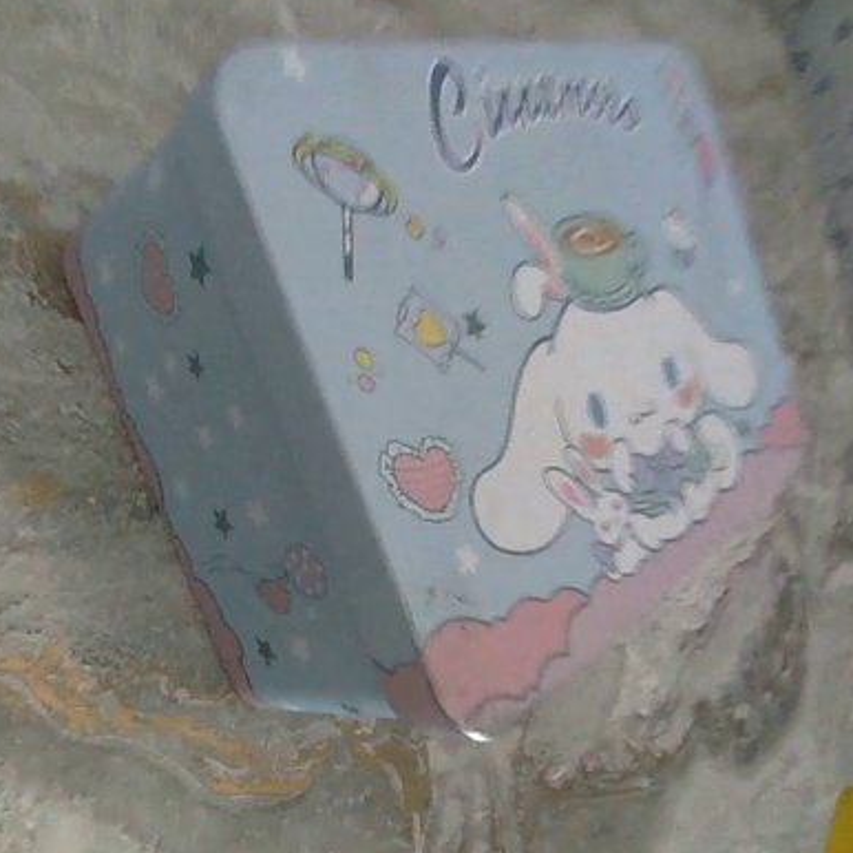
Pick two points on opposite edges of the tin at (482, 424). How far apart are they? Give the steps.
True size ≈ 12.8 cm
Edges: (330, 43), (580, 669)
Size in pixels = √((580 − 330)² + (669 − 43)²) = 674 px
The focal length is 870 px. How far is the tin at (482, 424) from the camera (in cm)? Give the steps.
Depth = focal length × true size / size in pixels = 870 × 12.8 / 674 = 16.5 cm
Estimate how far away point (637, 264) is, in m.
0.212
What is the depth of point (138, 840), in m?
0.189
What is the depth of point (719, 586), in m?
0.361
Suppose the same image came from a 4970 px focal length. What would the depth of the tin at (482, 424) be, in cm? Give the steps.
Depth = focal length × true size / size in pixels = 4970 × 12.8 / 674 = 94.4 cm
